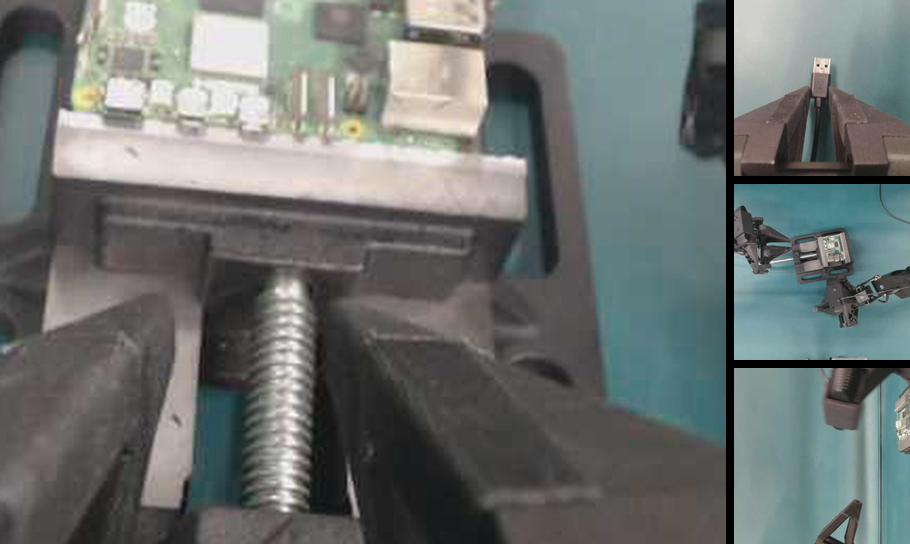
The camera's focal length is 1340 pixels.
Give me the range from the camera to the PCB seen at (281, 36). Answer in a sentence. Answer: The picture puts the PCB seen at (281, 36) at a depth of 0.311 metres.
How far is the spot at pixel (108, 263) from where the picture was taken? Answer in a sentence. Answer: Relative to the camera, the spot at pixel (108, 263) sits at a depth of 0.293 metres.
How far into the scene is the spot at pixel (575, 440), counting from the camera? Answer in a sentence. Answer: The estimated depth of the spot at pixel (575, 440) from the camera is 0.097 metres.
How far away from the viewer does the spot at pixel (119, 198) sit? Answer in a sentence. Answer: The spot at pixel (119, 198) has a depth from the camera of 0.281 metres.
